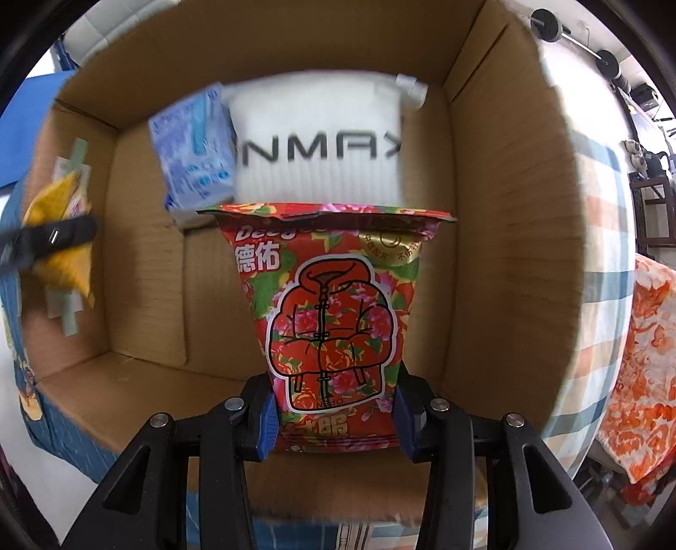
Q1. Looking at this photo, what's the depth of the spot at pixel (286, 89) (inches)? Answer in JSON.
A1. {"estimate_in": 4.0}

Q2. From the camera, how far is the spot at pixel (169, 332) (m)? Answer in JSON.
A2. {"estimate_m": 0.179}

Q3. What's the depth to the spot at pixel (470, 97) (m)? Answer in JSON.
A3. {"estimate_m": 0.108}

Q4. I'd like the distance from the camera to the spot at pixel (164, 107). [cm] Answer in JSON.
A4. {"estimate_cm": 14.9}

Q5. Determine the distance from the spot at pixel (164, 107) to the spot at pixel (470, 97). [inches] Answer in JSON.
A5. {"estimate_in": 9.4}

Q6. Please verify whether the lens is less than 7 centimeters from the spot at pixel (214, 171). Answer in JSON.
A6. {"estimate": false}

